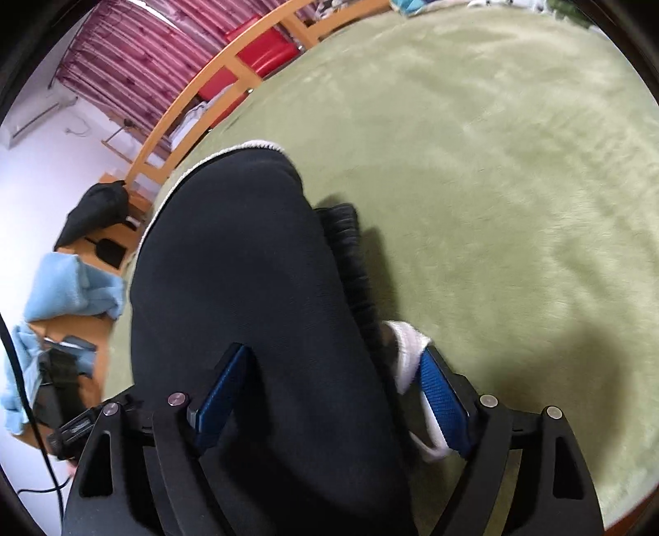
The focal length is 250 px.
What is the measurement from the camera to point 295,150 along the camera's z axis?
0.961ft

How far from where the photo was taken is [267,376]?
0.100 metres

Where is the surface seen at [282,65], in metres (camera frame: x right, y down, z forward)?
(-0.343, -1.423, 1.208)

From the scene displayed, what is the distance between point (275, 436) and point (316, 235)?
0.093 m

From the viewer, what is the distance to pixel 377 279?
0.144 meters

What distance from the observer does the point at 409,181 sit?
162 mm

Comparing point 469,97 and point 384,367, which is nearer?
point 384,367

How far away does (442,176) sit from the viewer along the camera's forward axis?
14.7 cm

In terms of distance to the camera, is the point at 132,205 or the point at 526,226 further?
the point at 132,205

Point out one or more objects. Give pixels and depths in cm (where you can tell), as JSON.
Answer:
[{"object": "wooden bed rail", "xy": [198, 95]}, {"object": "pants", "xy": [243, 280], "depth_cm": 12.0}, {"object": "white drawstring", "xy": [408, 359], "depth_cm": 10.4}, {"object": "ribbed black waistband", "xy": [350, 256], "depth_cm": 13.3}, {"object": "light blue towel", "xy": [70, 289]}, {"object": "dark garment", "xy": [95, 210]}]

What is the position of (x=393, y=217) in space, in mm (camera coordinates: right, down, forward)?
(38, -40, 156)

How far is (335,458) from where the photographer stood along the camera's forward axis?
0.077 m

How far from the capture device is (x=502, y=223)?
112 mm

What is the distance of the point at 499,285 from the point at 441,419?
0.067 m

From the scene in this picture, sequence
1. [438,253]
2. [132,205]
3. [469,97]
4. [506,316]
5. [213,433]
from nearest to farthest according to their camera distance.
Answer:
1. [213,433]
2. [506,316]
3. [438,253]
4. [469,97]
5. [132,205]

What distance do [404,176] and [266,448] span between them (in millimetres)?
182

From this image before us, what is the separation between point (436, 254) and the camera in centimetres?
12.9

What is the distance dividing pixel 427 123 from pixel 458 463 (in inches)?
9.33
